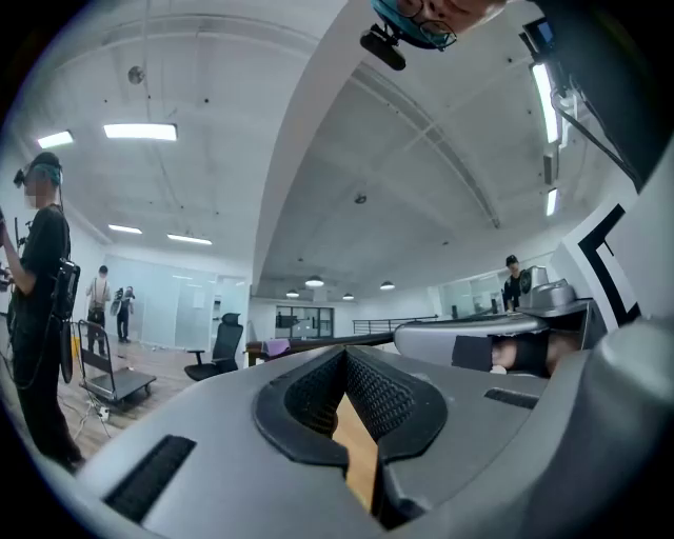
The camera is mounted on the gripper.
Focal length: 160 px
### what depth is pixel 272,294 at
Maybe 573.3cm.

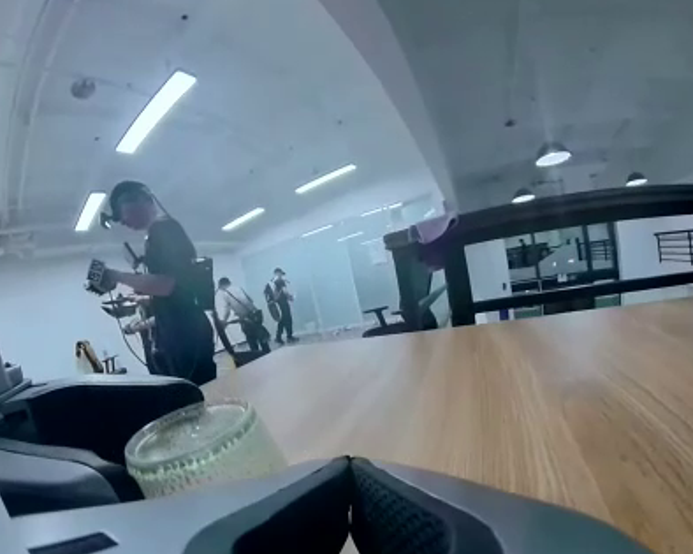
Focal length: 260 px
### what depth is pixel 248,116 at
Maybe 332.0cm.

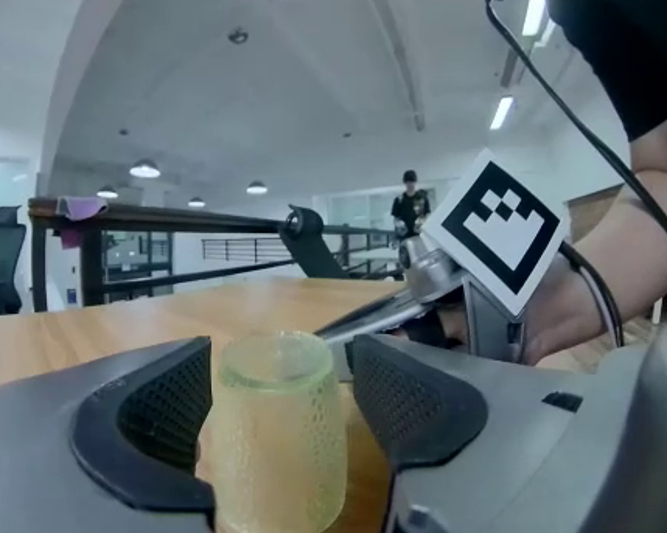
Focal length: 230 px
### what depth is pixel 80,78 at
Maybe 71.4cm.

